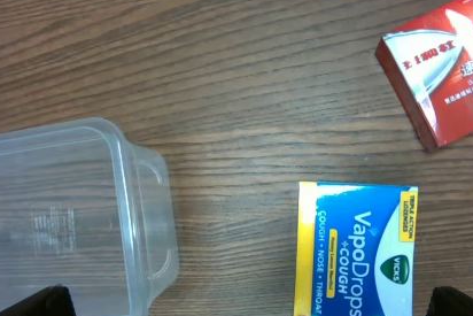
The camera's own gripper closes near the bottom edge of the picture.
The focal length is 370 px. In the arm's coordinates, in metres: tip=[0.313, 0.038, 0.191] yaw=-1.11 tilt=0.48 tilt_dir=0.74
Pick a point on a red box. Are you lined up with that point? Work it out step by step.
Red box: at (460, 82)
Going straight down, the gripper lands at: (282, 222)
Gap right in the image ≈ 0.122 m
Gap up in the image ≈ 0.100 m
Image right, in the arm's axes = (cos(yaw), sin(yaw)) = (cos(-1.11), sin(-1.11)) = (0.445, -0.896)
Image up, in the arm's axes = (-sin(yaw), cos(yaw)) = (0.896, 0.445)
Move = gap right × image right + gap up × image up = 0.122 × (0.445, -0.896) + 0.100 × (0.896, 0.445) = (0.144, -0.065) m
Goal = tip + move = (0.313, 0.038) + (0.144, -0.065) = (0.457, -0.027) m
Distance to move = √(0.144² + (-0.065)²) = 0.158 m
Lined up (within 0.02 m)? 0.158 ≥ 0.02, so no
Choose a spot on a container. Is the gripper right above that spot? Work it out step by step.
Container: at (37, 205)
Going straight down, the gripper lands at: (282, 222)
Gap right in the image ≈ -0.220 m
Gap up in the image ≈ 0.012 m
Image right, in the arm's axes = (cos(yaw), sin(yaw)) = (cos(-1.11), sin(-1.11)) = (0.445, -0.896)
Image up, in the arm's axes = (-sin(yaw), cos(yaw)) = (0.896, 0.445)
Move = gap right × image right + gap up × image up = -0.220 × (0.445, -0.896) + 0.012 × (0.896, 0.445) = (-0.087, 0.202) m
Goal = tip + move = (0.313, 0.038) + (-0.087, 0.202) = (0.226, 0.240) m
Distance to move = √((-0.087)² + 0.202²) = 0.220 m
Lined up (within 0.02 m)? 0.220 ≥ 0.02, so no
